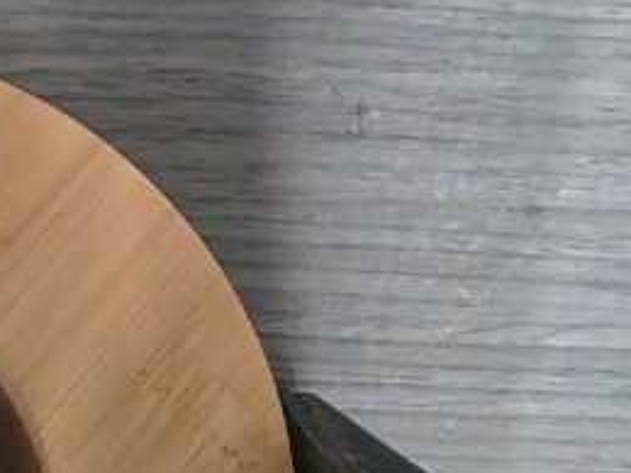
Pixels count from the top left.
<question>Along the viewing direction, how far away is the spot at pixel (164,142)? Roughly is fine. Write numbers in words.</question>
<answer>six inches</answer>
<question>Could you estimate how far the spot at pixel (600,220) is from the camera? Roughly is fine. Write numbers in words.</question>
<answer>six inches</answer>
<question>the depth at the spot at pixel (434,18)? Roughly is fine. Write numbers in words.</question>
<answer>six inches</answer>
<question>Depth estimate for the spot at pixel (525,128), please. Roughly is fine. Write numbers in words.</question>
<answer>six inches</answer>
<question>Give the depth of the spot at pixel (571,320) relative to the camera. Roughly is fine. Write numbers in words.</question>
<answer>six inches</answer>
